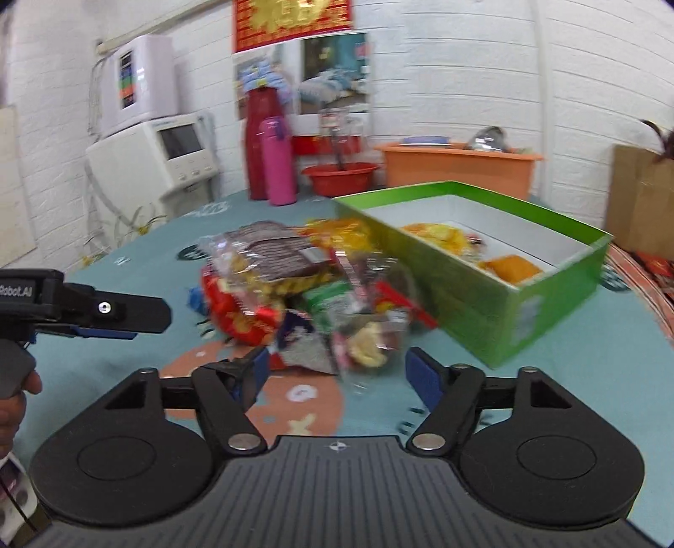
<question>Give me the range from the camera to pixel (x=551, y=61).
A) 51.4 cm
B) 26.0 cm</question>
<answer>A)</answer>
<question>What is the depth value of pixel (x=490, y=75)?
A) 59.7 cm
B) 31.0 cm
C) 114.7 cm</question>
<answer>A)</answer>
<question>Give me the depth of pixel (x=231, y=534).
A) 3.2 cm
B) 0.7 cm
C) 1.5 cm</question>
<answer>A)</answer>
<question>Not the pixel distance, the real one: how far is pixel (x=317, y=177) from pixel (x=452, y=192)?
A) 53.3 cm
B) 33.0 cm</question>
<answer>B)</answer>
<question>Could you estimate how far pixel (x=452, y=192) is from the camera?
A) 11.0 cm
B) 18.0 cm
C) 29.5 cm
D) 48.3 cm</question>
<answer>D)</answer>
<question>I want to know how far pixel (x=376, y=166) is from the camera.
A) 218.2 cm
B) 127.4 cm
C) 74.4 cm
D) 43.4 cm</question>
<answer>C)</answer>
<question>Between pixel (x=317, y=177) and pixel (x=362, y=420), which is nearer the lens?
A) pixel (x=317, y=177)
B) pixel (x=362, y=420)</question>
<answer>B)</answer>
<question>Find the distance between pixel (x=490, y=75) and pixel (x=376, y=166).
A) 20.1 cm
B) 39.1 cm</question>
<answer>B)</answer>
